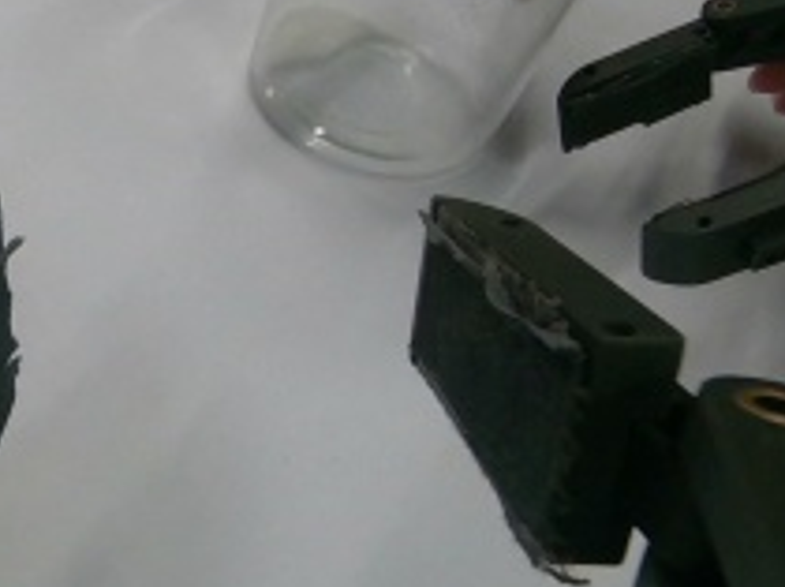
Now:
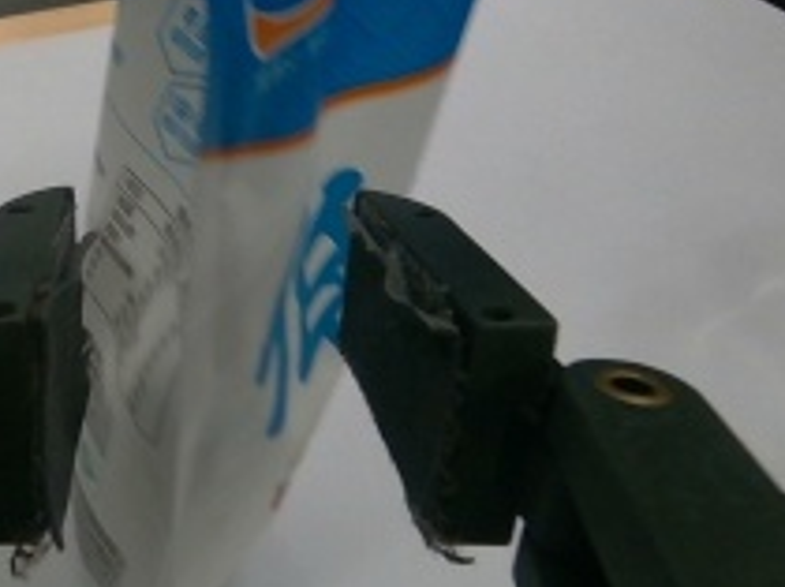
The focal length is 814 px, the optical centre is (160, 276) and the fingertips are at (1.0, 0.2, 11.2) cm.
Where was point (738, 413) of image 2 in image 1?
[158, 97]
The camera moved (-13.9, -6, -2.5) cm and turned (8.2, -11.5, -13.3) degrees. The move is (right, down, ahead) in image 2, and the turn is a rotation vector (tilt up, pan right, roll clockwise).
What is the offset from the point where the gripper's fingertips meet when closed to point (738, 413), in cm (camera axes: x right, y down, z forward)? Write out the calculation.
Match in image 1: (158, 97)
Lens distortion: small
Without the rotation = (158, 97) rotated by (-8.2, 11.5, 13.3) degrees = (349, 236)
Parallax in x = 349 − 738 = -389 px
Pixels from centre = 349 − 160 = 189 px
Depth = (focal length × move right − pixels from centre × move ahead) / parallax = (814 × (-13.9) − 189 × (-2.5)) / (-389) = (-11314.6 − (-472.5)) / (-389) = -10842.1 / (-389) = 27.9 cm
Right of the camera ≈ 20.0 cm
Down from the camera ≈ 4.7 cm
Offset = (right, down, depth) − fingertips = (20.0, 4.7, 27.9) − (1.0, 0.2, 11.2) = (19.0, 4.5, 16.7) cm
Would the fingertips close on that exact spot? no
